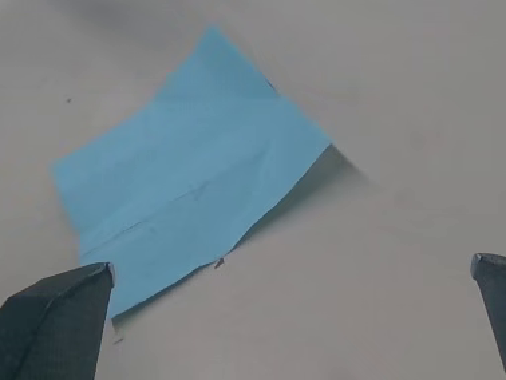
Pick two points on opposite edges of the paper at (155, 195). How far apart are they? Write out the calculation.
Actual size ≈ 14.3 cm
Endpoints: (80, 260), (275, 92)
Size in pixels = sqrt((275 - 80)^2 + (260 - 92)^2) = 257 px
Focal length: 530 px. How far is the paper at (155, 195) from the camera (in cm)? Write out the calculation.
Depth = focal length * actual size / size in pixels = 530 * 14.3 / 257 = 29.5 cm
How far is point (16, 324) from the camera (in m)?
0.069
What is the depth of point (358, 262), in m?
0.227
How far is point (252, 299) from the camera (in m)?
0.235
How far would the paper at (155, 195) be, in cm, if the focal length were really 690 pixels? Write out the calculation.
Depth = focal length * actual size / size in pixels = 690 * 14.3 / 257 = 38.4 cm
